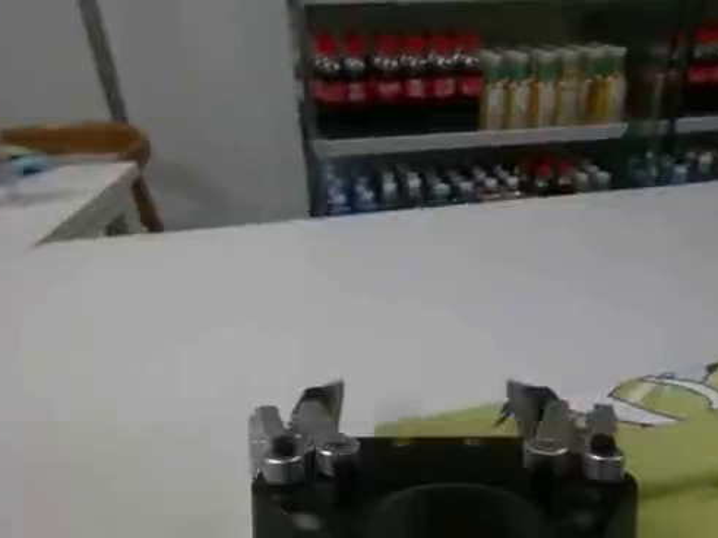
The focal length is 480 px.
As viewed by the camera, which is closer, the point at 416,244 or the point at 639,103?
the point at 416,244

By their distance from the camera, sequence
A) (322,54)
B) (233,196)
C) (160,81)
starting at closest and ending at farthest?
(322,54), (160,81), (233,196)

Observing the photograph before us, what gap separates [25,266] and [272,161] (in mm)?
1376

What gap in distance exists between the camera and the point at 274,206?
76.00 inches

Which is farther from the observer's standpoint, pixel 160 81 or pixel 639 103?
pixel 160 81

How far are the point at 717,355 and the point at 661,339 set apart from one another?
1.41 inches

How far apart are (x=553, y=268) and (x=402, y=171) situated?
3.408ft

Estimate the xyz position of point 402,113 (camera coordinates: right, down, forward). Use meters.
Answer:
(0.119, -0.416, 1.290)

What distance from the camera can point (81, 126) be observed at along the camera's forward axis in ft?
4.96

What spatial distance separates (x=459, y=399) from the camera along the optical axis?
30.0 centimetres

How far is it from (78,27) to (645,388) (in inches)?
75.11

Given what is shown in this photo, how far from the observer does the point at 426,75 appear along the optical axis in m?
1.24

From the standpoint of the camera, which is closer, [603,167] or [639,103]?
[639,103]

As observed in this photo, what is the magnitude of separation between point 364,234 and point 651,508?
1.261 feet

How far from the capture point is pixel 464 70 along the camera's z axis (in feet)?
4.08

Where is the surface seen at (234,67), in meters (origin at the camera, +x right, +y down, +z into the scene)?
(-0.421, -0.687, 1.694)

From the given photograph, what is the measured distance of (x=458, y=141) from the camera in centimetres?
128.4

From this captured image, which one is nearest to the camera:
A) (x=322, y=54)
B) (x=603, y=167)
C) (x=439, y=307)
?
(x=439, y=307)

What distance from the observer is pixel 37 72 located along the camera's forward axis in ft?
5.48

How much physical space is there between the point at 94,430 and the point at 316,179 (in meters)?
0.97

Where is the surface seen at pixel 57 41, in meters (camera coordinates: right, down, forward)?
(-0.963, -0.730, 1.634)

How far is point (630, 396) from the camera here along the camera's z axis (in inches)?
11.18

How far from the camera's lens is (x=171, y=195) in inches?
74.26
